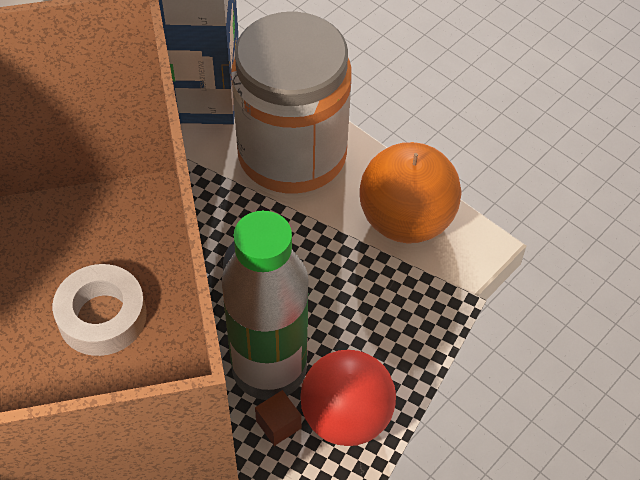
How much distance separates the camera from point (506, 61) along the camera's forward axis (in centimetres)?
203.2

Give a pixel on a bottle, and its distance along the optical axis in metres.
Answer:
(266,307), 0.560 metres

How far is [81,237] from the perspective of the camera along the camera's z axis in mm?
712

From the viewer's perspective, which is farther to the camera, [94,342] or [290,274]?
[94,342]

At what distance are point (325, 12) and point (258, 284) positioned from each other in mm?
1621

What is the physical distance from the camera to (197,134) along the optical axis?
0.770 meters

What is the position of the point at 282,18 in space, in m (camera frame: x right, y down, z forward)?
(-0.025, -0.146, 0.686)

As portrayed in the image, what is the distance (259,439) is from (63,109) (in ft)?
0.802

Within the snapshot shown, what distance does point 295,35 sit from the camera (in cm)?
67.8

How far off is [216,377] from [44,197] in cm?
31.1

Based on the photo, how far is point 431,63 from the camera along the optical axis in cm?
202.6

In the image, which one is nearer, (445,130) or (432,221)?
(432,221)

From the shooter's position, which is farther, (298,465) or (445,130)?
(445,130)

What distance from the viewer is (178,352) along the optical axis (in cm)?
66.5

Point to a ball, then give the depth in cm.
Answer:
(348, 397), 59.4 cm

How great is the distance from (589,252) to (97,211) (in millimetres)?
1231

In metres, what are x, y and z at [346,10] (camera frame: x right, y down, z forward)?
(0.053, -0.462, 2.102)

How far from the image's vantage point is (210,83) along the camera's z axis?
73.8 cm

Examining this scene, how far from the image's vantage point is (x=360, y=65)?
202.0 centimetres
